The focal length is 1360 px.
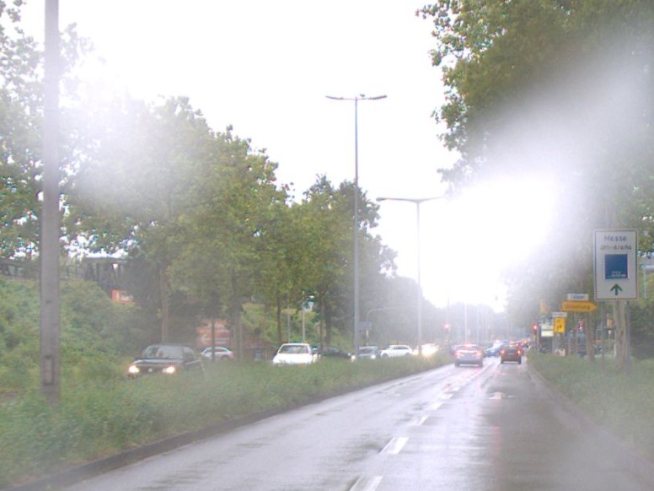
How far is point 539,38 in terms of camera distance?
88.1 feet

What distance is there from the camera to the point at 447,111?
40.0 meters

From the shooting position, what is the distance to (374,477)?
14.2 m

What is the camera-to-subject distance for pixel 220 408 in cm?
2225

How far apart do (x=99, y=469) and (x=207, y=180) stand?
142ft

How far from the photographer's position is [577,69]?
99.5 ft

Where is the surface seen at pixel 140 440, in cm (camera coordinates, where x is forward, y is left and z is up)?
(1710, 232, -233)

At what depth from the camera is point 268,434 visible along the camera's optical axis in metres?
20.1

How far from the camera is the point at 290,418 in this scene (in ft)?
80.4

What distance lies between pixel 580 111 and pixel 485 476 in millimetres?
13260

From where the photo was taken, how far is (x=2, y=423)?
538 inches

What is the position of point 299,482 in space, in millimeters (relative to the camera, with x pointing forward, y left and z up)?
(13995, 279, -2327)

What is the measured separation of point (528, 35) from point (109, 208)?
22148mm

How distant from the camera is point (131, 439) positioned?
16.8m

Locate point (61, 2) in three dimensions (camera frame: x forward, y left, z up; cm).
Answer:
(1688, 317, 277)
